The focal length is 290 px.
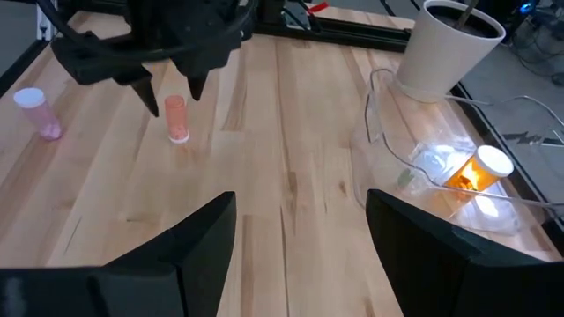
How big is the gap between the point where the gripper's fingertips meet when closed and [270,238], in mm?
216

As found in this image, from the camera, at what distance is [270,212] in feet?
1.094

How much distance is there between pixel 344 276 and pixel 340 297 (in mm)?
22

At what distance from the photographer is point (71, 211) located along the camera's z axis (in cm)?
29.5

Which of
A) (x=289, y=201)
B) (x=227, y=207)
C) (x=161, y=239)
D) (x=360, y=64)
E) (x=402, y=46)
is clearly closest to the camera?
(x=161, y=239)

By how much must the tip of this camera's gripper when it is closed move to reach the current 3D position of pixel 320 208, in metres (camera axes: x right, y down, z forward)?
(0.039, 0.044, 0.239)

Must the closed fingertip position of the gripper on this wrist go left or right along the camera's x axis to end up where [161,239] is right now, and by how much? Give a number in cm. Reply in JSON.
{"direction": "left", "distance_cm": 3.9}

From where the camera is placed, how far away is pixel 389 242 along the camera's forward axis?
0.292ft

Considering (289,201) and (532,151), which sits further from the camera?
(532,151)

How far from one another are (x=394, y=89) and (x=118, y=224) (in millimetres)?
495

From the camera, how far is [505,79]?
8.030ft

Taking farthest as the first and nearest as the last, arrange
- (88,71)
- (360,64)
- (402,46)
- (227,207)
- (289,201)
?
(402,46), (360,64), (289,201), (88,71), (227,207)

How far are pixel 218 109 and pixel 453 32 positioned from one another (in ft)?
1.198

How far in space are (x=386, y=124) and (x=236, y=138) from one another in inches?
9.75

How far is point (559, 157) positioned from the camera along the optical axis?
0.357 meters

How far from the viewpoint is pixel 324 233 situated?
1.075 feet

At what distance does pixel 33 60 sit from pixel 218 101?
0.935 feet

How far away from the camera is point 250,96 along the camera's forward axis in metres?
0.459

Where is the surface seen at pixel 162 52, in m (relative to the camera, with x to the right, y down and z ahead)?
(-0.093, -0.082, 0.227)

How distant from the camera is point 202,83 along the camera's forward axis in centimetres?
33.7

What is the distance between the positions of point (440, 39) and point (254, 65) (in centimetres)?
30.3

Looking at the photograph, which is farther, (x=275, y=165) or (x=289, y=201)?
(x=275, y=165)

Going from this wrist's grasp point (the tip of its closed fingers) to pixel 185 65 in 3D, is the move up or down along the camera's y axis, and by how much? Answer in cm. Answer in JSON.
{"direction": "up", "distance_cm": 9.2}

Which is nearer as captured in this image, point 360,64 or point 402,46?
point 360,64

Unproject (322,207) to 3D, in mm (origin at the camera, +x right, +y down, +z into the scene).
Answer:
(52, 62, 350)

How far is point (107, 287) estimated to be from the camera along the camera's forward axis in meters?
0.037

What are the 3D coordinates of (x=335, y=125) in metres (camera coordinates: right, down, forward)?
(0.087, -0.048, 0.449)
